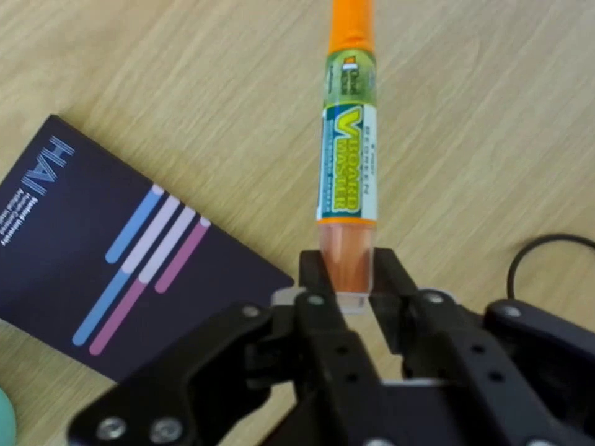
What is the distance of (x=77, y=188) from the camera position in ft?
0.97

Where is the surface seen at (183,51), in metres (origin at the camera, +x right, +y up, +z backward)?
(-0.081, 0.121, -0.318)

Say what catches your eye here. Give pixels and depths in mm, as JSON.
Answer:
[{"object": "marker", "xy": [348, 161], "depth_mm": 168}]

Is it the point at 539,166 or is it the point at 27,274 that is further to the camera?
the point at 539,166

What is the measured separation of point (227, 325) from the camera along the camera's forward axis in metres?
0.11

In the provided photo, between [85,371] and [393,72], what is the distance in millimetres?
329

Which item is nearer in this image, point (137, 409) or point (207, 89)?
point (137, 409)

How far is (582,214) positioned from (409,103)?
0.21 meters

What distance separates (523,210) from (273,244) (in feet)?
0.77

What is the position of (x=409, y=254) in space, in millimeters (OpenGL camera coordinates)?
(95, -27, -396)

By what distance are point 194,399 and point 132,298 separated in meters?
0.25

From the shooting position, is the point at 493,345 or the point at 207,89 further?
the point at 207,89

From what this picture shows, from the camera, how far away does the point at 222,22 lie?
1.064 feet

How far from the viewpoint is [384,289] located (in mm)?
155

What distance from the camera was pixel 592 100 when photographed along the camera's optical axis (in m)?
0.44

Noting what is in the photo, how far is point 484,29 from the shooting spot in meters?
0.39

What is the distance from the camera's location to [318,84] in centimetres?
35.2

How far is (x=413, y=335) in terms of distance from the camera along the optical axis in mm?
131
